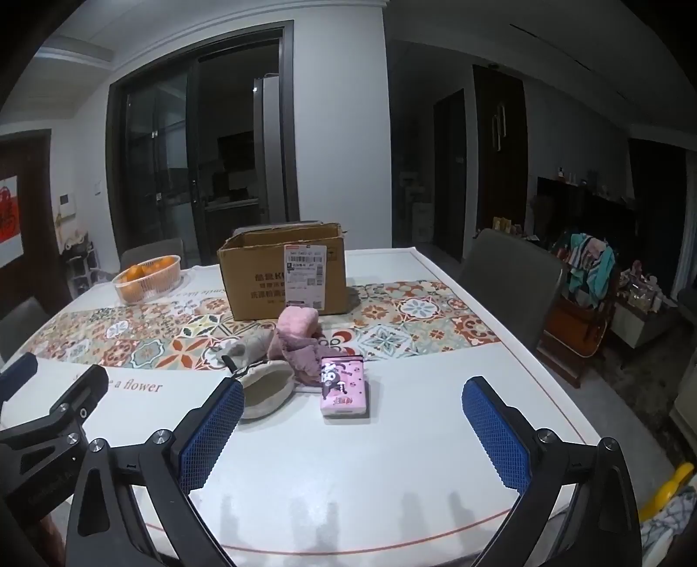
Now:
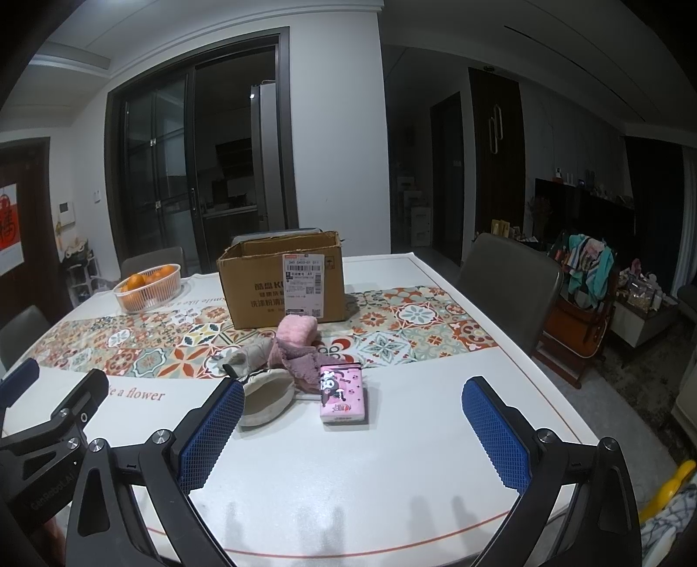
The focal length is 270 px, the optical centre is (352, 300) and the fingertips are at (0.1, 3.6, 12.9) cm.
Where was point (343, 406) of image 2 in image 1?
[344, 399]
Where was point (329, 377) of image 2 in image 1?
[331, 370]
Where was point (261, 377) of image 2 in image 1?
[261, 368]
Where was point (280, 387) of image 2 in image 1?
[280, 379]
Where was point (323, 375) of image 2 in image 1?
[324, 367]
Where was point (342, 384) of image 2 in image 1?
[343, 377]
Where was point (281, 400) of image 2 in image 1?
[281, 392]
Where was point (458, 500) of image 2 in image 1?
[455, 496]
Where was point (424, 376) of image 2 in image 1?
[425, 370]
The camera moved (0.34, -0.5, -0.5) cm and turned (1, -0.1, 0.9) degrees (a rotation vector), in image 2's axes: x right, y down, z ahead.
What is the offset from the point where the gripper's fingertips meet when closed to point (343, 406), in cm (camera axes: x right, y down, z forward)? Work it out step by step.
In image 1: (344, 399)
Lens distortion: small
With the camera's turn undone = (344, 399) rotated by (-1, 0.1, -0.9) degrees = (346, 404)
Shift in x = 346 − 343 = 3 px, too small to triangulate
Depth ≈ 28.9 cm
Right of the camera ≈ -1.0 cm
Down from the camera ≈ 12.0 cm
From the fingertips = (right, down, depth) − fingertips = (-1.0, 12.0, 28.9) − (0.1, 3.6, 12.9) = (-1.1, 8.4, 16.0) cm
Between the fingers? no
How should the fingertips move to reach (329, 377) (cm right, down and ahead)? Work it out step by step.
In image 1: (331, 370)
Lens distortion: small
With the camera's turn undone = (331, 370) rotated by (-1, 0.1, -0.9) degrees = (333, 375)
Shift in x = 333 − 329 = 4 px, too small to triangulate
Depth ≈ 31.5 cm
Right of the camera ≈ -2.7 cm
Down from the camera ≈ 9.3 cm
From the fingertips = (right, down, depth) − fingertips = (-2.7, 9.3, 31.5) − (0.1, 3.6, 12.9) = (-2.8, 5.7, 18.6) cm
Between the fingers? no
